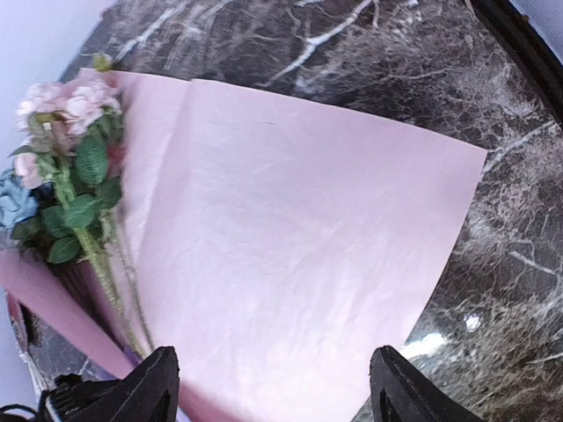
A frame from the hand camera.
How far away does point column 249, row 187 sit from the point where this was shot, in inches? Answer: 9.6
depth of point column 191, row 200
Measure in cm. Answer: 27.0
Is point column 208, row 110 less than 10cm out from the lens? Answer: No
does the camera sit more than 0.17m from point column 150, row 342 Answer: Yes
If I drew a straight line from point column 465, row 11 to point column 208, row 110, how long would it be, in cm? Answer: 23.8
